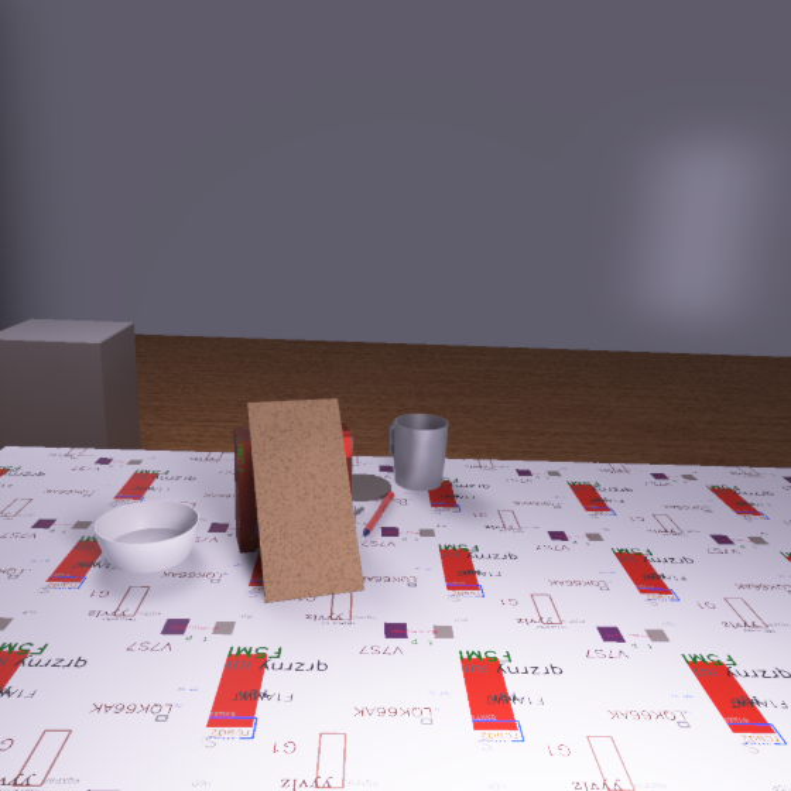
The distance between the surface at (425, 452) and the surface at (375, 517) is 0.133 m.
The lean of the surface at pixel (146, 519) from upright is 17 degrees.
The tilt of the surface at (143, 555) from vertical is 14 degrees.
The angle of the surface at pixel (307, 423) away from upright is 39 degrees.
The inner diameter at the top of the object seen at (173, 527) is 0.106 m.
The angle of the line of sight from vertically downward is 74 degrees.
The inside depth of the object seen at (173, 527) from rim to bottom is 0.031 m.
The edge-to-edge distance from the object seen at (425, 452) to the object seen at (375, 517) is 0.036 m.
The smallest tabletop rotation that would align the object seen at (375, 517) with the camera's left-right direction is 76 degrees.
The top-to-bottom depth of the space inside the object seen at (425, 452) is 0.088 m.
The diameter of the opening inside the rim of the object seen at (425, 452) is 0.071 m.
